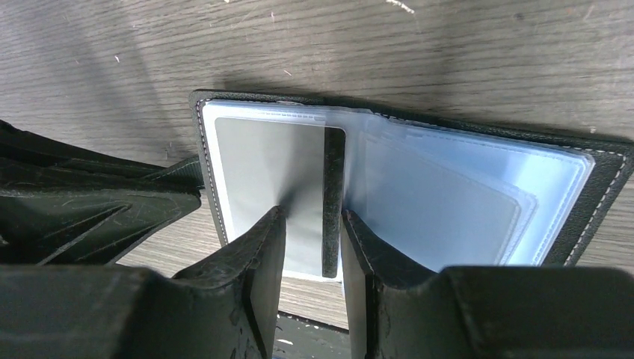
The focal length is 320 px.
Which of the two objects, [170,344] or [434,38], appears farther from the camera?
[434,38]

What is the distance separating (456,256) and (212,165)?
0.11 metres

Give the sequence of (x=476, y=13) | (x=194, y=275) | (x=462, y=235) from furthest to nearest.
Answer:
(x=462, y=235)
(x=476, y=13)
(x=194, y=275)

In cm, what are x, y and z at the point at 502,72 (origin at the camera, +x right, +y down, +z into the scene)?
(5.8, -3.4, 10.1)

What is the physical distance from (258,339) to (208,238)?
144 mm

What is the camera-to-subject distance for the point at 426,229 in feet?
0.43

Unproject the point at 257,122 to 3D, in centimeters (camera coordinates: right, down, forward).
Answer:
(-2.5, -2.4, 13.2)

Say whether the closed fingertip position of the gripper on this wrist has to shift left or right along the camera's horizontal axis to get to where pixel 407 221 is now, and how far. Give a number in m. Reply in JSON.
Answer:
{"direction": "right", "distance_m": 0.040}

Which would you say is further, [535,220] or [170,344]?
[535,220]

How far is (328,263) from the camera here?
0.16 meters

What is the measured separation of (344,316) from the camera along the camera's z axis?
19.8cm

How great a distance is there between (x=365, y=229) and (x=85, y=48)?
17.6 cm

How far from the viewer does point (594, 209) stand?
106 mm

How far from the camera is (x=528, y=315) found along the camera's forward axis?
0.03 metres

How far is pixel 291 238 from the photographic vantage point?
160 millimetres

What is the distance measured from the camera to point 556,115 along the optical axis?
100mm

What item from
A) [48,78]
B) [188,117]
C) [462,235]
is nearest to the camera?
[462,235]

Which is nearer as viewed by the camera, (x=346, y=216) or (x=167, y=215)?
(x=346, y=216)

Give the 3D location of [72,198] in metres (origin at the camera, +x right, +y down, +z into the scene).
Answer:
(-0.105, 0.008, 0.137)

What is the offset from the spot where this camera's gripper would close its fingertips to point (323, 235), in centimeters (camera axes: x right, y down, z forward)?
(0.5, 0.9, 0.3)

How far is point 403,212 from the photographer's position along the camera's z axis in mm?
131

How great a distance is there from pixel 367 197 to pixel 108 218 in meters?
0.12

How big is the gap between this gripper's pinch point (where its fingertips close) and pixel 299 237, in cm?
1.5

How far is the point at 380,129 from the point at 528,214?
0.06m

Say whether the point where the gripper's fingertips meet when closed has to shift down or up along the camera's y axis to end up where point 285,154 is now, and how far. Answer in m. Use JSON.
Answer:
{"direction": "up", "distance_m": 0.028}

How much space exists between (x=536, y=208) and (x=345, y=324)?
0.13 m

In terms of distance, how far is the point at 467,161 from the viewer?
4.44 inches
